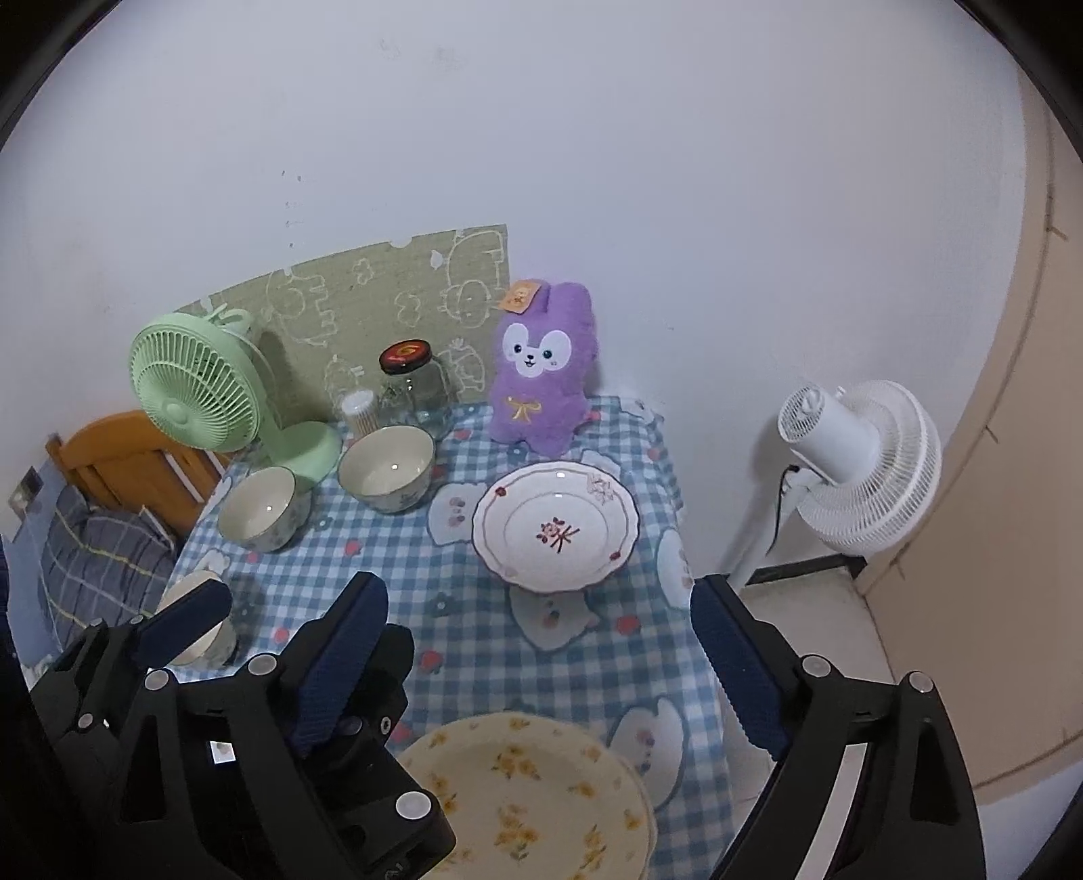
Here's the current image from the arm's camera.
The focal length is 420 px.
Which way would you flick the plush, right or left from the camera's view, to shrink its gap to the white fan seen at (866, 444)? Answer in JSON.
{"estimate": "right"}
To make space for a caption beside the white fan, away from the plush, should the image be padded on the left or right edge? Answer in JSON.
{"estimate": "right"}
